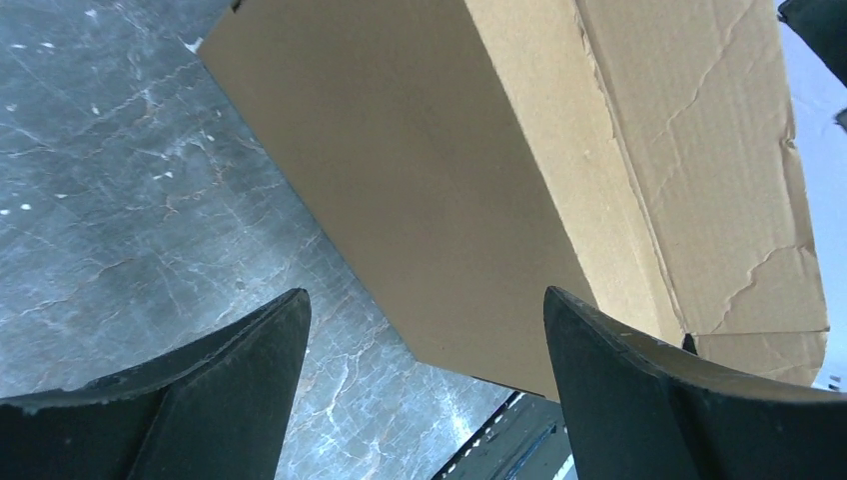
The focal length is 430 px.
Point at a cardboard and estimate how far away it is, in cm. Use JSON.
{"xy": [521, 147], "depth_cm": 14.9}
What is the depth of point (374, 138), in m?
0.194
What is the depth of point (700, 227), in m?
0.201
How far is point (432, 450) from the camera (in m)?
0.353
